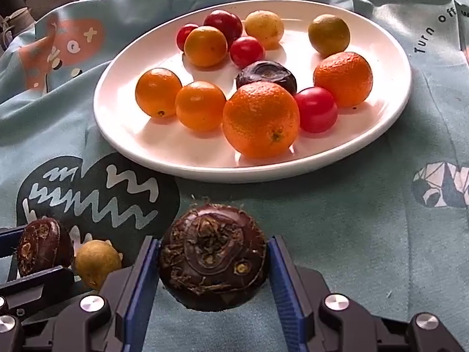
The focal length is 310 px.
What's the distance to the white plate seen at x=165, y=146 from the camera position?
roughly 21.6 centimeters
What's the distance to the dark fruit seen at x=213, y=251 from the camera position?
roughly 10.9 centimeters
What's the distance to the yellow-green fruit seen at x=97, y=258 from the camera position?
roughly 15.3 centimeters
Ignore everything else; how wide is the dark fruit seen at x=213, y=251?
roughly 3.9 centimeters
